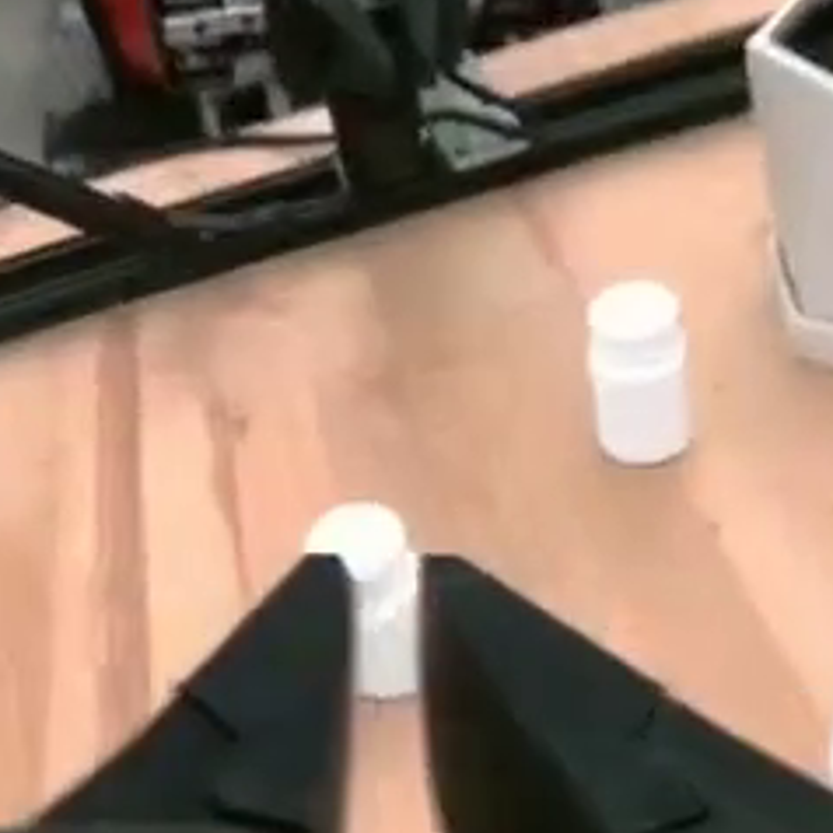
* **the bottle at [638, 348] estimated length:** 3in
